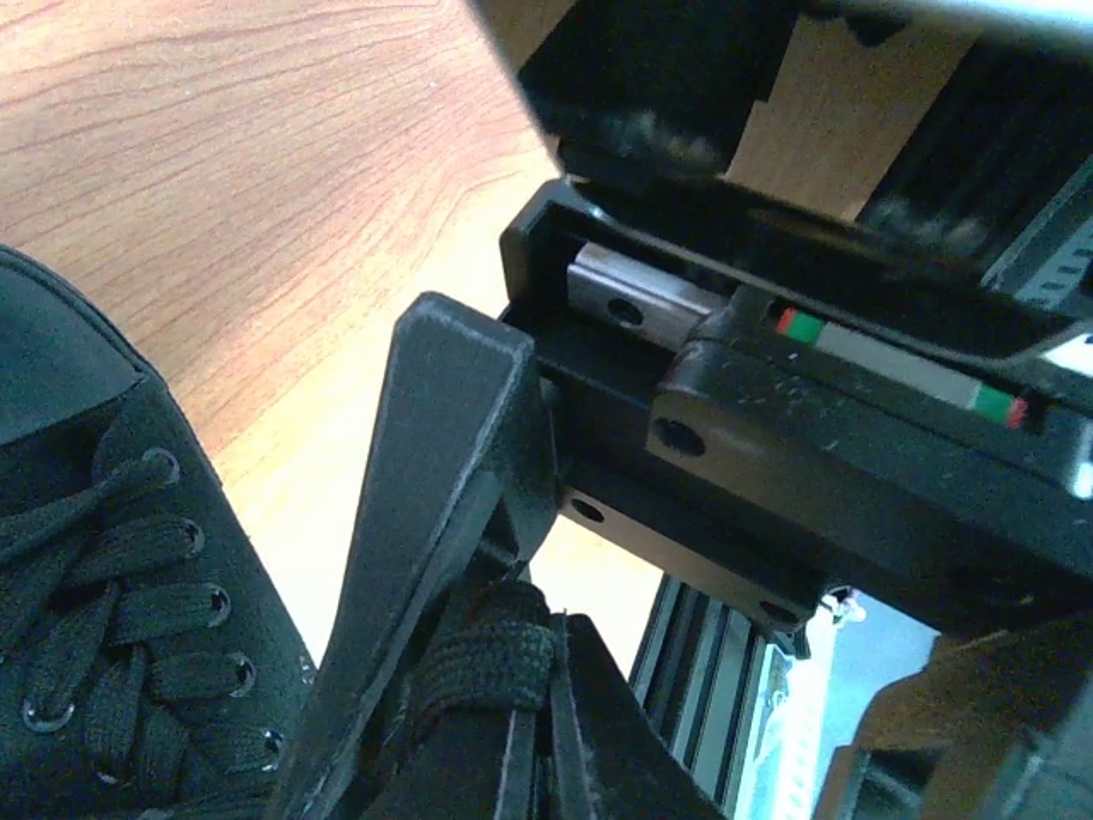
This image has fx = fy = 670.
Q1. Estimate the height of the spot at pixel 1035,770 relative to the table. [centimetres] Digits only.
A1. 19.0

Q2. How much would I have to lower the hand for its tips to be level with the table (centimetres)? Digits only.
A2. 13.6

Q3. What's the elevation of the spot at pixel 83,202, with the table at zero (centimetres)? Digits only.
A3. 0.0

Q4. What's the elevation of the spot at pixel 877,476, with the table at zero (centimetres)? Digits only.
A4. 18.3

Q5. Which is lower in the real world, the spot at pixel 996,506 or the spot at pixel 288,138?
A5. spot at pixel 288,138

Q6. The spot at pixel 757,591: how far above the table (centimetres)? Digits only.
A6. 14.8

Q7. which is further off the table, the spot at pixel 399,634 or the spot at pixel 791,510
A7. spot at pixel 791,510

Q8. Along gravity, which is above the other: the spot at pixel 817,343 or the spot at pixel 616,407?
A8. spot at pixel 817,343

